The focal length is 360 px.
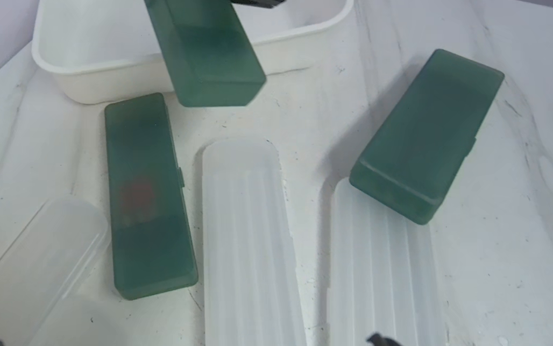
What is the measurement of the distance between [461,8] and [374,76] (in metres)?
0.164

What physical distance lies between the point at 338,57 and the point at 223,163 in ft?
0.656

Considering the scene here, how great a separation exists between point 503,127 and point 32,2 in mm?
606

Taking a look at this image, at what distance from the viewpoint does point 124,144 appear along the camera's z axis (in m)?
0.350

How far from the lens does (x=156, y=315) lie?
11.65 inches

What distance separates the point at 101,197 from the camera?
1.127 ft

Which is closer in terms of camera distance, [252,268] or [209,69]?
[209,69]

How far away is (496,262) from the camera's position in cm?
34.6

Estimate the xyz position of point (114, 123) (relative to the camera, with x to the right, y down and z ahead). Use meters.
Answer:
(-0.174, -0.050, 0.361)

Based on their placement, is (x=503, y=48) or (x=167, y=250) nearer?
(x=167, y=250)

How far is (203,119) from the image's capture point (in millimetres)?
400

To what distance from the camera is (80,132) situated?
0.379 m

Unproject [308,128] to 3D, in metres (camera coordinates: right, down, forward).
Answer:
(0.029, -0.045, 0.403)

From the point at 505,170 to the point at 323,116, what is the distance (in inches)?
6.58

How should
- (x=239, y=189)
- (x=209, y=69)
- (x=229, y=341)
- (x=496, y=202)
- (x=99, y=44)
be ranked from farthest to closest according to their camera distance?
1. (x=99, y=44)
2. (x=496, y=202)
3. (x=239, y=189)
4. (x=229, y=341)
5. (x=209, y=69)

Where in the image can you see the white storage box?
(77,70)

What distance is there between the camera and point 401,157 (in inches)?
13.18

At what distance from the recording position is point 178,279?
29.3cm
